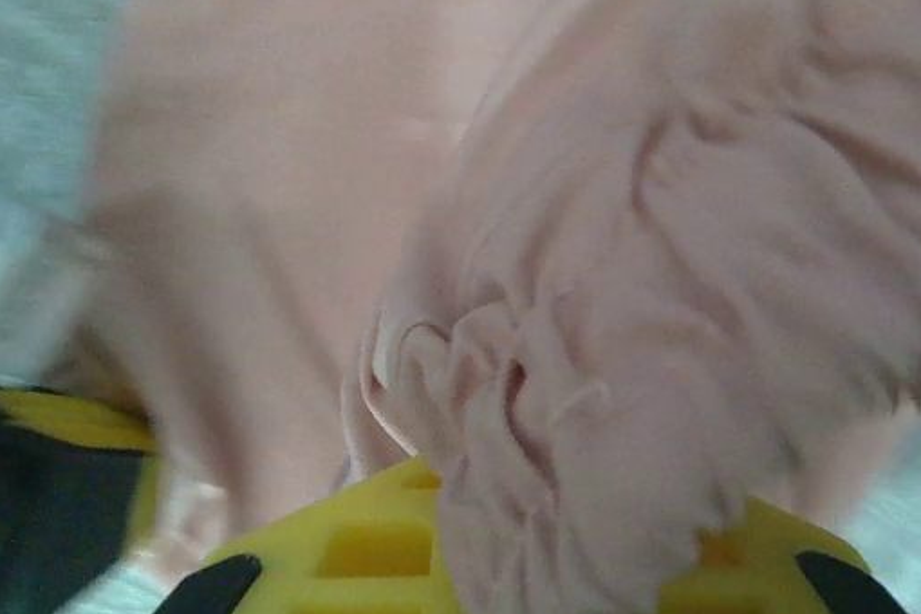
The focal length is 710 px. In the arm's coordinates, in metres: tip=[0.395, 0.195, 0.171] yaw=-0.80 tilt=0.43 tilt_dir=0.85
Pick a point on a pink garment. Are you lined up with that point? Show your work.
Pink garment: pixel (755, 29)
Going straight down, the gripper lands at: (539, 307)
Offset right in the image ≈ 0.065 m
Offset up in the image ≈ 0.086 m
Image right, in the arm's axes = (cos(yaw), sin(yaw)) = (cos(-0.80), sin(-0.80)) = (0.697, -0.717)
Image up, in the arm's axes = (-sin(yaw), cos(yaw)) = (0.717, 0.697)
Move = offset right × image right + offset up × image up = 0.065 × (0.697, -0.717) + 0.086 × (0.717, 0.697) = (0.107, 0.013) m
New position = tip + move = (0.395, 0.195) + (0.107, 0.013) = (0.502, 0.208) m
Distance to move = √(0.107² + 0.013²) = 0.108 m
Lined up (within 0.02 m)? 0.108 ≥ 0.02, so no
